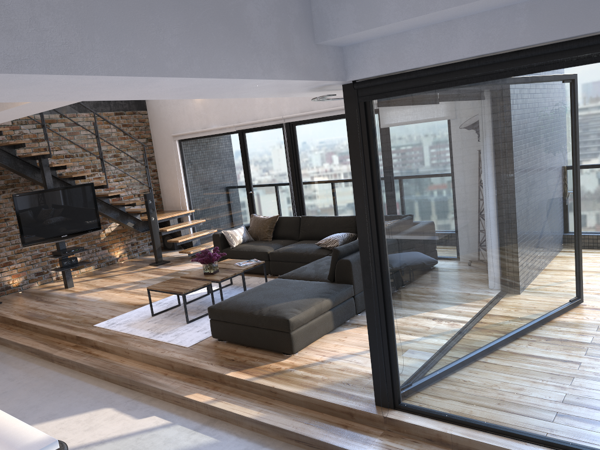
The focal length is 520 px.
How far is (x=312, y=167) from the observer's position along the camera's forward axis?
7.86m

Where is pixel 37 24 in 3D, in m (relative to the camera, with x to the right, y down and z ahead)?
(-0.79, -0.63, 1.56)

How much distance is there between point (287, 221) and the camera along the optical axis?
7.64 metres

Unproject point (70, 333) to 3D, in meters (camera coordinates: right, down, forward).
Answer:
(-2.51, 1.10, 5.69)

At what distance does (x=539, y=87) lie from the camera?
8.05ft

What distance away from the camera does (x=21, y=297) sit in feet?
24.9

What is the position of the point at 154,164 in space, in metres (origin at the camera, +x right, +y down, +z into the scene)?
(-2.78, -1.31, 9.97)

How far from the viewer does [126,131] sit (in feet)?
31.1

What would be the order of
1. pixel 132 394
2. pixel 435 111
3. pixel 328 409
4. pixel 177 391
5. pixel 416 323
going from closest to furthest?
pixel 435 111, pixel 416 323, pixel 328 409, pixel 177 391, pixel 132 394

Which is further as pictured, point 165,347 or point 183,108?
point 183,108

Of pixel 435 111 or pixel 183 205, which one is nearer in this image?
pixel 435 111

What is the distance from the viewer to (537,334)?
8.88 ft

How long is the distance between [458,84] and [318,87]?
83cm

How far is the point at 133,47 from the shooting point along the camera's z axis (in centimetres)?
182

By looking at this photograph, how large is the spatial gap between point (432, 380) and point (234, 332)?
6.80ft

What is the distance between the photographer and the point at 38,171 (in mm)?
7793

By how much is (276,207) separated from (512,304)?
5952 millimetres

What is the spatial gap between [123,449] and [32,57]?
294 cm

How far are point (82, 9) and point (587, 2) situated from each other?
195 cm

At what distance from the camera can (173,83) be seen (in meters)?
2.12

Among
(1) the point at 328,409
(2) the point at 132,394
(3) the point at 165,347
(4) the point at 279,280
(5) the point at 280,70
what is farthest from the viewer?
(4) the point at 279,280

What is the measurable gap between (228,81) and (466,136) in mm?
1274

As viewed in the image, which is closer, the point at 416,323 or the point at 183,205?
the point at 416,323
